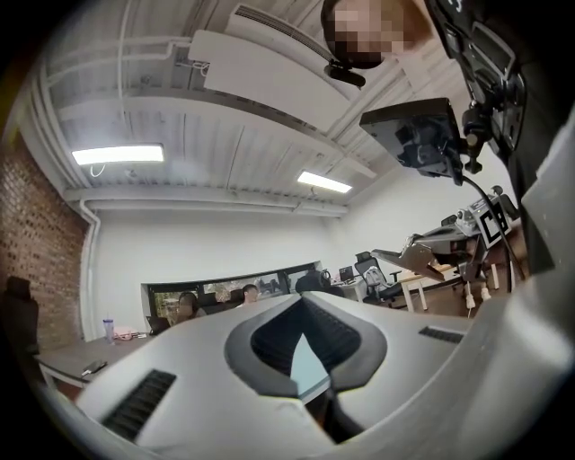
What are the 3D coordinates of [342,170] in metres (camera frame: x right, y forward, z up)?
(1.108, 2.656, 1.229)

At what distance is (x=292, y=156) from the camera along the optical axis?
2090 millimetres

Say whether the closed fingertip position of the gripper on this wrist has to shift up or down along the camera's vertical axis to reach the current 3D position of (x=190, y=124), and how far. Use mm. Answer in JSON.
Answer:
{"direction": "up", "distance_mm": 1264}

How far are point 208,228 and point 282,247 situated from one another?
4.953ft

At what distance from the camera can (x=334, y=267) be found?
3.402 metres

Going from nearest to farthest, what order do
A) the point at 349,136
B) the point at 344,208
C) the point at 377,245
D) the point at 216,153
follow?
the point at 216,153 → the point at 349,136 → the point at 377,245 → the point at 344,208

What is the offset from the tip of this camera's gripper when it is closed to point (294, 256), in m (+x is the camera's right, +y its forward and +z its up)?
(0.072, 2.829, -0.576)

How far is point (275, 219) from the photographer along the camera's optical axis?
306.0cm

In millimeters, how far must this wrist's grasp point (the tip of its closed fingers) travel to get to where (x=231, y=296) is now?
1950

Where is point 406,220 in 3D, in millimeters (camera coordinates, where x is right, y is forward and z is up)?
(2459, 2367, 157)

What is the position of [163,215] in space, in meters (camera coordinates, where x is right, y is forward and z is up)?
(-2.237, 1.881, 0.226)

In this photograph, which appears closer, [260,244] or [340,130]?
[340,130]

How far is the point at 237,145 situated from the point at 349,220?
305.1 cm

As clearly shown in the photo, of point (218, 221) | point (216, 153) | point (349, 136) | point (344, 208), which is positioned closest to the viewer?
point (216, 153)

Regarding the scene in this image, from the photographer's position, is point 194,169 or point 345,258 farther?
point 345,258

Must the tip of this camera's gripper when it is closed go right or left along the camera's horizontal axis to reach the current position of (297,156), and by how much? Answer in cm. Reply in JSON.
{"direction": "right", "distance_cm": 11.3}

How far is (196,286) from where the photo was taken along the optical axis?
1.907m

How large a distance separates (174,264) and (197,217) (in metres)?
0.906

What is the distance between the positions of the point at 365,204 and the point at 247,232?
2844 mm

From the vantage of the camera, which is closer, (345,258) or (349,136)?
(349,136)

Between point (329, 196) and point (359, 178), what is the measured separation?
2.935ft

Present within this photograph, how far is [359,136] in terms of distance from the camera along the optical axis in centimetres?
188.0

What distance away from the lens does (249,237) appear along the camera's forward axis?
8.490 feet

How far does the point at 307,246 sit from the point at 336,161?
78.33 inches

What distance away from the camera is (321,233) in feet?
11.951

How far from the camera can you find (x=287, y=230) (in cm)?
311.9

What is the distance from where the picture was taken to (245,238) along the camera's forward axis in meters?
2.545
